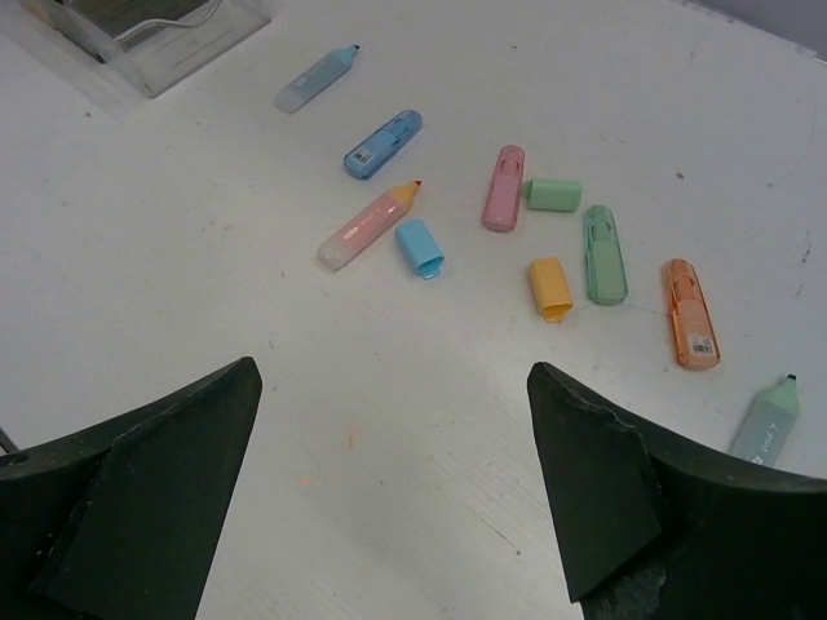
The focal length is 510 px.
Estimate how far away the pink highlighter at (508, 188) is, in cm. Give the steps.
True size ≈ 2.4 cm
Edges: (489, 185), (520, 191)
Size in the image = √((520 - 489)² + (191 - 185)²) = 32 px
Distance = focal length · true size / size in the image = 510 · 2.4 / 32 = 38.2 cm
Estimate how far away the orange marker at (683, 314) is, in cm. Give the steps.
True size ≈ 2.6 cm
Edges: (670, 317), (707, 310)
Size in the image = √((707 - 670)² + (317 - 310)²) = 38 px
Distance = focal length · true size / size in the image = 510 · 2.6 / 38 = 34.9 cm
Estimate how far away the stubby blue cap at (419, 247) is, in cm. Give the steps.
True size ≈ 4.7 cm
Edges: (404, 222), (436, 275)
Size in the image = √((436 - 404)² + (275 - 222)²) = 62 px
Distance = focal length · true size / size in the image = 510 · 4.7 / 62 = 38.7 cm
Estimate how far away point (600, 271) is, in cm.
36.5
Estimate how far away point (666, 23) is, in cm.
51.3
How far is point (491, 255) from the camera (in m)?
0.39
